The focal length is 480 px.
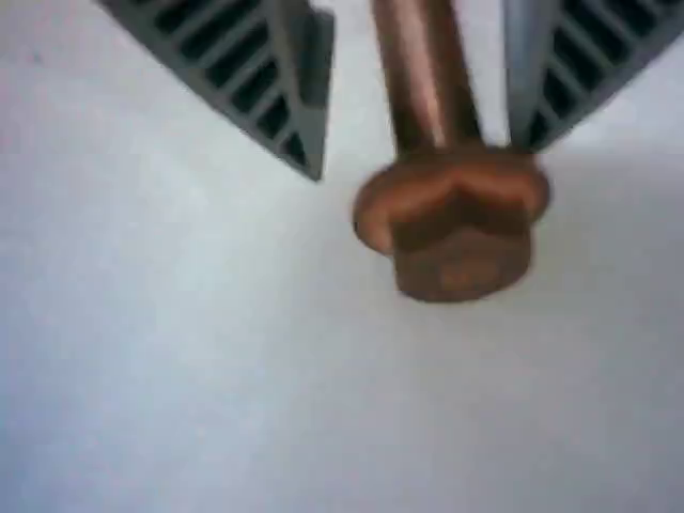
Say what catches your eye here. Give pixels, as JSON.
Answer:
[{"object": "bolt", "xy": [454, 229]}]

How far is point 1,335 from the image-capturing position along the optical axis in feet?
0.47

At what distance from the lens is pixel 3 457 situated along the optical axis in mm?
153
